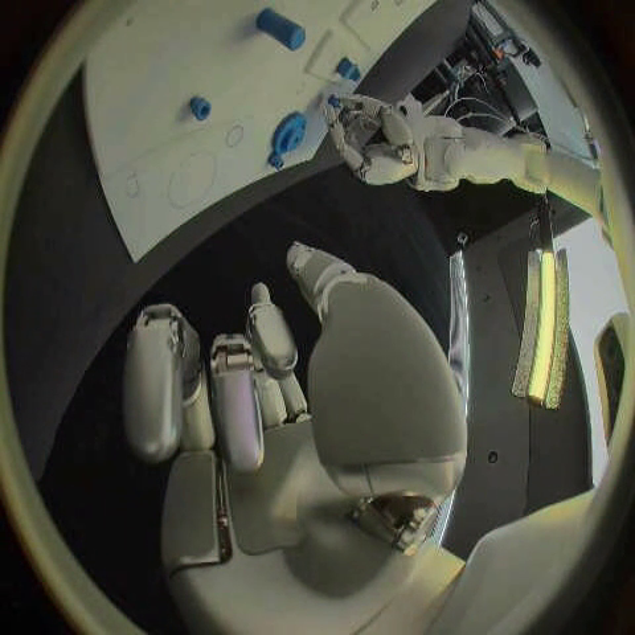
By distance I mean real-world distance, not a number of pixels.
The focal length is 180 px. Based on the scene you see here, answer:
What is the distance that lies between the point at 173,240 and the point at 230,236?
0.383ft

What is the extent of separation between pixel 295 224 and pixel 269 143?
0.226 metres

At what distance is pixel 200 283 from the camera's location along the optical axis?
275 mm

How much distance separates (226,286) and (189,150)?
0.707ft

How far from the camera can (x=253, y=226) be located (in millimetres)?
348

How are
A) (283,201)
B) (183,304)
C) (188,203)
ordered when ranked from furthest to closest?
(283,201)
(183,304)
(188,203)

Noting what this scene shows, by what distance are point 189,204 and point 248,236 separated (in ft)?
0.560

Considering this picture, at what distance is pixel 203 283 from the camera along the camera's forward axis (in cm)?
27.8

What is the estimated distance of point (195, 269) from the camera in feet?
0.874

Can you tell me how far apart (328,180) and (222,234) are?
0.405 m

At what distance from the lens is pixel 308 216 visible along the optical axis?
0.465 metres

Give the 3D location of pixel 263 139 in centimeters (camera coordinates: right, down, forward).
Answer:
(-6.7, -19.5, 19.2)

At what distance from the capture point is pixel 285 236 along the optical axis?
40.8 cm

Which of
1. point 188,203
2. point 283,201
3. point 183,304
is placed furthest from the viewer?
point 283,201

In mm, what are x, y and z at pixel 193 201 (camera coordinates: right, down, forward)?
(-149, -116, 175)

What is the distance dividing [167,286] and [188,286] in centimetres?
3.7

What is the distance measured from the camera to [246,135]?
16.3 cm

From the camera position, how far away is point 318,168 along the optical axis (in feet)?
1.611

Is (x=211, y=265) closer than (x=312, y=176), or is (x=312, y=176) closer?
(x=211, y=265)

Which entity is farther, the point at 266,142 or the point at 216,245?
the point at 216,245

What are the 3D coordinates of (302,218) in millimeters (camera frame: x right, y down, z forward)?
(-28, -210, 448)

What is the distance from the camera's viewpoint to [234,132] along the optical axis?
0.145m

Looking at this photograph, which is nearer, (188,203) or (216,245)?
(188,203)
